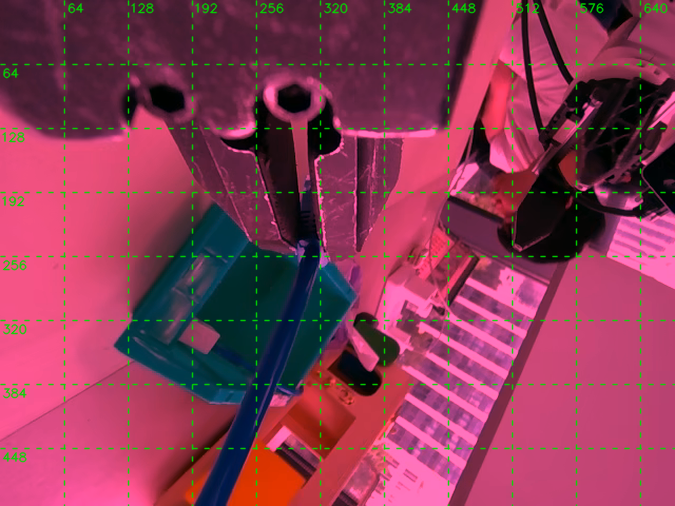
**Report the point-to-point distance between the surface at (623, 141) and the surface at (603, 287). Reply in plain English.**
That's roughly 40.8 in.

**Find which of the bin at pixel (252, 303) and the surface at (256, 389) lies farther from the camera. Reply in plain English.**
The more distant is the bin at pixel (252, 303).

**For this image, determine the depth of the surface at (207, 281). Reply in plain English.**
About 9.8 in.

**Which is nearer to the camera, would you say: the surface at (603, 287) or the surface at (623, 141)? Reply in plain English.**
The surface at (623, 141).

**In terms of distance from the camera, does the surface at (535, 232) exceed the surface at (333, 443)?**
no

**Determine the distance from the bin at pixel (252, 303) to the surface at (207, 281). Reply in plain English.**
Around 4.7 in.

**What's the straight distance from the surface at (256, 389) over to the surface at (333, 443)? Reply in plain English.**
Approximately 18.3 in.

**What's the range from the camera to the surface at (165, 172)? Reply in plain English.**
It's about 9.2 in away.

